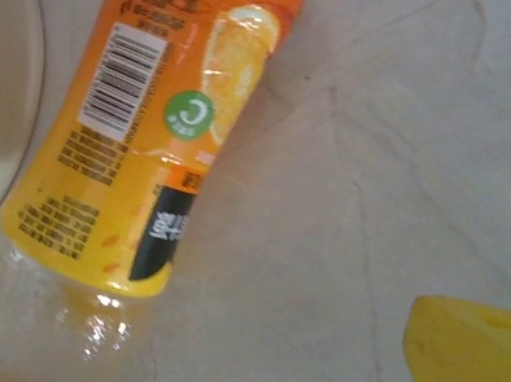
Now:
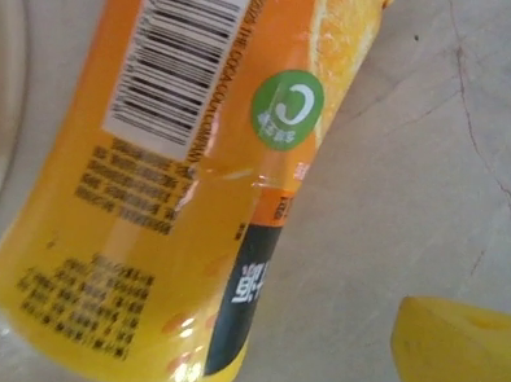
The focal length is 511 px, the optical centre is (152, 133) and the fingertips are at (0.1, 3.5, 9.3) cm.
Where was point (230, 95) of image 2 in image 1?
[151, 103]
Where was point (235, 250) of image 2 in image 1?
[152, 201]
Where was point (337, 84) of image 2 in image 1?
[225, 102]
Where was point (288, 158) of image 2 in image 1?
[191, 146]
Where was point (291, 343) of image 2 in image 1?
[210, 289]
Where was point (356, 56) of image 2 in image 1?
[237, 85]
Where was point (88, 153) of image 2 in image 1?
[67, 135]
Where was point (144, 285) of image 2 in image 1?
[93, 216]
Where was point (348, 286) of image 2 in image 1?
[250, 250]
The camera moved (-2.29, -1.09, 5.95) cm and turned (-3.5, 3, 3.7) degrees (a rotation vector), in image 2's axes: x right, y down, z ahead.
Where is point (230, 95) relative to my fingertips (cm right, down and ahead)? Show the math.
Match in image 1: (151, 103)
Lens distortion: small
Without the rotation = (151, 103) rotated by (3.5, -3, -3.7) degrees = (121, 72)
Shift in x = 121 − 230 = -109 px
Pixels from centre = 121 − 152 = -31 px
Depth = (focal length × move right − pixels from centre × move ahead) / shift = (511 × (-2.29) − (-31) × 5.95) / (-109) = (-1170.19 − (-184.45)) / (-109) = -985.74 / (-109) = 9.0 cm
Right of the camera = (x − centre x) × depth / focal length = (230 − 152) × 9.0 / 511 = 1.4 cm
Down from the camera = (y − centre y) × depth / focal length = (95 − 133) × 9.0 / 511 = -0.7 cm
From the fingertips = (right, down, depth) − fingertips = (1.4, -0.7, 9.0) − (0.1, 3.5, 9.3) = (1.3, -4.2, -0.3) cm
Would the fingertips close on that exact spot? no
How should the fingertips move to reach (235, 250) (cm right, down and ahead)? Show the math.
Match in image 1: (152, 201)
Lens distortion: small
Without the rotation = (152, 201) rotated by (3.5, -3, -3.7) degrees = (129, 170)
Shift in x = 129 − 235 = -106 px
Pixels from centre = 129 − 152 = -23 px
Depth = (focal length × move right − pixels from centre × move ahead) / shift = (511 × (-2.29) − (-23) × 5.95) / (-106) = (-1170.19 − (-136.85)) / (-106) = -1033.34 / (-106) = 9.7 cm
Right of the camera = (x − centre x) × depth / focal length = (235 − 152) × 9.7 / 511 = 1.6 cm
Down from the camera = (y − centre y) × depth / focal length = (250 − 133) × 9.7 / 511 = 2.2 cm
From the fingertips = (right, down, depth) − fingertips = (1.6, 2.2, 9.7) − (0.1, 3.5, 9.3) = (1.5, -1.3, 0.4) cm
Would the fingertips close on that exact spot? maybe
